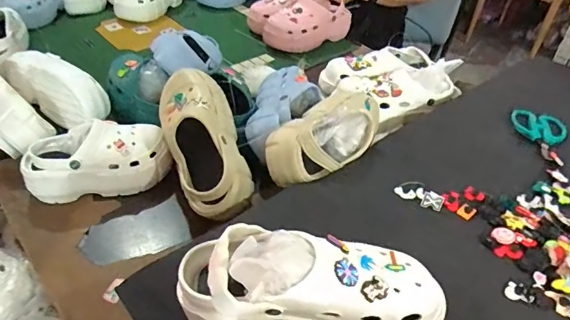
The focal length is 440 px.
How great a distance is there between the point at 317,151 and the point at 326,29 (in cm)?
64.3

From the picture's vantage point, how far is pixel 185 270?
0.45m

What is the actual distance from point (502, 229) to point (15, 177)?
746mm

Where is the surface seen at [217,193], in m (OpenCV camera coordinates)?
(-0.100, 0.049, 0.644)

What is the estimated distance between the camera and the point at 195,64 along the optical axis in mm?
883

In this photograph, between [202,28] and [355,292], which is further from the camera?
[202,28]

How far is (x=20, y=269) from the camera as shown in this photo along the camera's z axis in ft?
1.96

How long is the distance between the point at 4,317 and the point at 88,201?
0.721 feet

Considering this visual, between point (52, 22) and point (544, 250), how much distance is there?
125.2 cm

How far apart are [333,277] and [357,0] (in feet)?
3.54

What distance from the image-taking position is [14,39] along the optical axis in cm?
96.1

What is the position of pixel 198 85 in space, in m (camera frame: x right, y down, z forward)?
(-0.144, -0.123, 0.726)

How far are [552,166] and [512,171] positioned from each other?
0.220 feet

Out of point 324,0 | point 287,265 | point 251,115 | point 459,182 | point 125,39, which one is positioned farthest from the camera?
point 324,0

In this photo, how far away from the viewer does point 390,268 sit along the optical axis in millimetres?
445

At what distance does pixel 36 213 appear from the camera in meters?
0.68

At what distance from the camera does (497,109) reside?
824mm

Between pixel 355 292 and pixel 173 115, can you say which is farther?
pixel 173 115

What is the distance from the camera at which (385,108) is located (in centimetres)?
91.8

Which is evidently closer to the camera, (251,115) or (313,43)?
(251,115)

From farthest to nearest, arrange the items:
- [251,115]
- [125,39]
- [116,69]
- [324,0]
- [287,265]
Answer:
1. [324,0]
2. [125,39]
3. [116,69]
4. [251,115]
5. [287,265]

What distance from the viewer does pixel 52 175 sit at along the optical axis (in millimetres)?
674

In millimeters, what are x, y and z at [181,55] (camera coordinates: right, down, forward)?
(-202, -203, 857)
